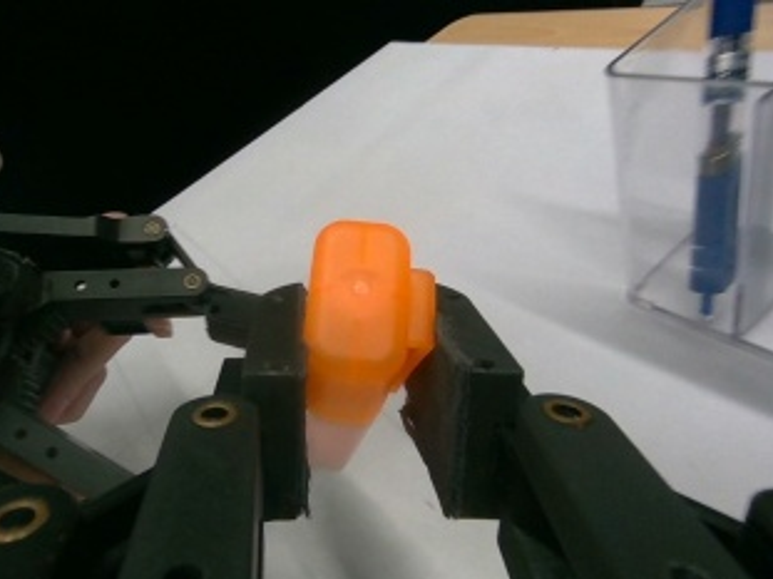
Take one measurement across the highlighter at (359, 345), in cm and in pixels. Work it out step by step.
Actual size ≈ 2.1 cm
Opposite edges: (304, 345), (433, 345)
Apparent size = 433 − 304 = 129 px
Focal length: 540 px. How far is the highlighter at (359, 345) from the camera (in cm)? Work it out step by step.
Distance = focal length × actual size / apparent size = 540 × 2.1 / 129 = 8.8 cm
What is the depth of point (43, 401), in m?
0.187
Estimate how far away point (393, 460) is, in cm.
21.6
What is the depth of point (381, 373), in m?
0.083
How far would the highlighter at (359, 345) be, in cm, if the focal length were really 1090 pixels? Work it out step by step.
Distance = focal length × actual size / apparent size = 1090 × 2.1 / 129 = 17.7 cm
